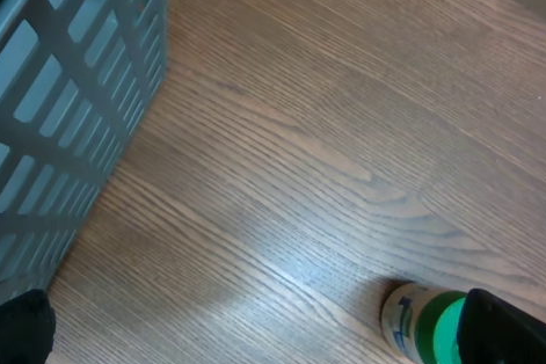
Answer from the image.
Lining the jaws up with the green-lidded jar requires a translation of 13.4 cm right and 13.7 cm down.
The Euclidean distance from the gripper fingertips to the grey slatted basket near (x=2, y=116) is 9.0 cm.
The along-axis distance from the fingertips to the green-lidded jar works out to 13.3 cm.
